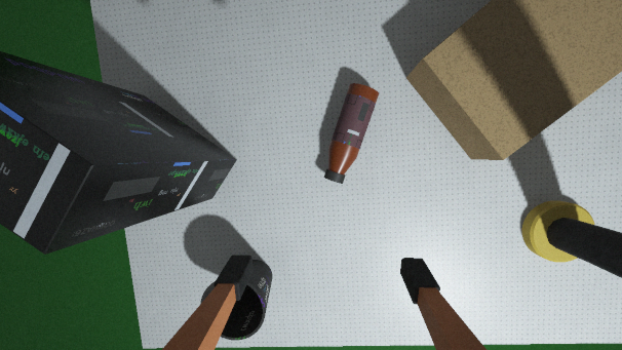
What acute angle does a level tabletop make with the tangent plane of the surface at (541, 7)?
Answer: approximately 0 deg
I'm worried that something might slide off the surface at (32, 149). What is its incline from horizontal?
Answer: approximately 0 deg
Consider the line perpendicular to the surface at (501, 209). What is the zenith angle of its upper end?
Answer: approximately 0 deg
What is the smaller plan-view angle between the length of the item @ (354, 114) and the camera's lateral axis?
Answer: approximately 72 deg
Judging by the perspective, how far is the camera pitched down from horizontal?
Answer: approximately 82 deg
